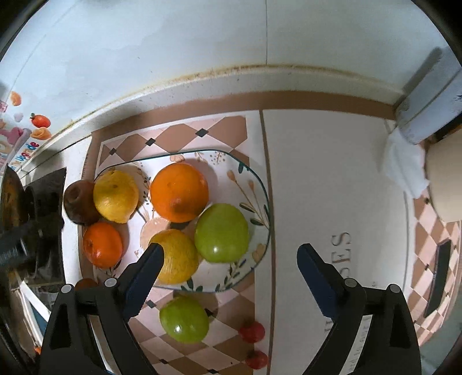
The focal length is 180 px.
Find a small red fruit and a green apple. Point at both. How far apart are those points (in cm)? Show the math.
Small red fruit: at (252, 333), depth ≈ 15.8 cm
Green apple: at (222, 228), depth ≈ 15.1 cm
Difference across the image ≈ 13.4 cm
Depth difference = 15.8 - 15.1 = 0.7 cm
Straight-line distance = √(difference across the image² + depth difference²) = √(13.4² + 0.7²) = 13.4 cm
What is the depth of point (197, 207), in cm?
17.3
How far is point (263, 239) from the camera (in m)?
0.17
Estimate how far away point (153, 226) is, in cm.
21.3
